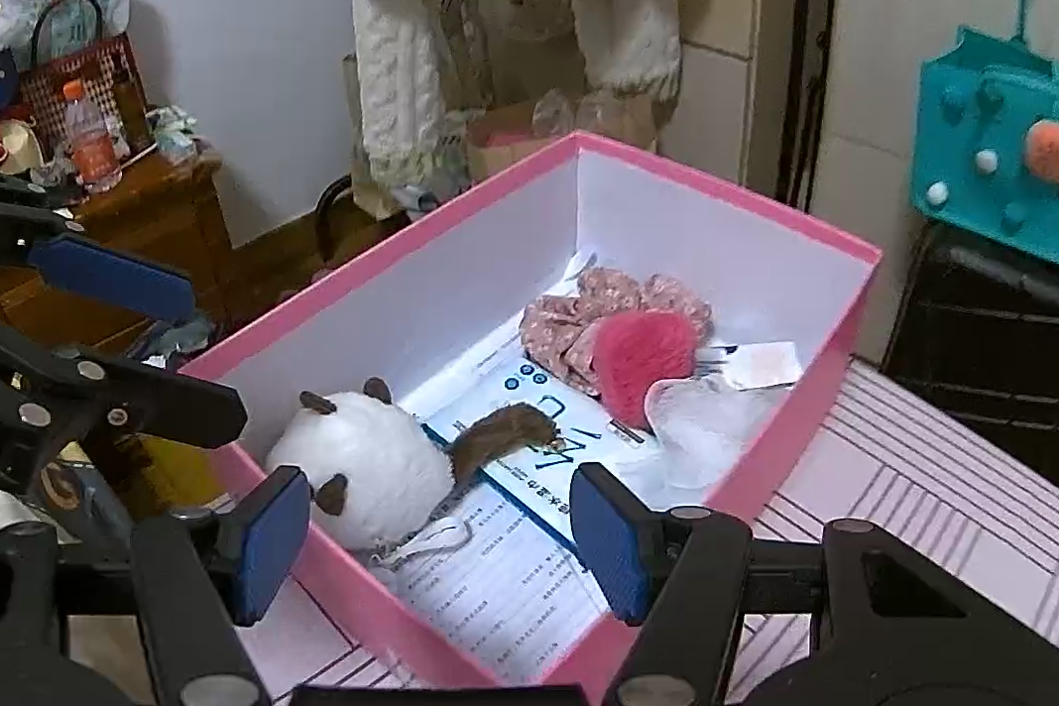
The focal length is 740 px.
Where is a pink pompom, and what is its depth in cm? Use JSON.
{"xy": [643, 350], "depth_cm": 35.7}
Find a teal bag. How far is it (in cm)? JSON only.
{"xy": [1033, 154], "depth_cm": 55.9}
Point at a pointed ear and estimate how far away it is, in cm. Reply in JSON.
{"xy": [334, 494], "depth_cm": 30.8}
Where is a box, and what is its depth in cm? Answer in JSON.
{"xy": [400, 314], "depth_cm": 38.7}
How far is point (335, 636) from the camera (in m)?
0.313
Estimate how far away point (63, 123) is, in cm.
103.0
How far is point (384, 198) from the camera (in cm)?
149.1
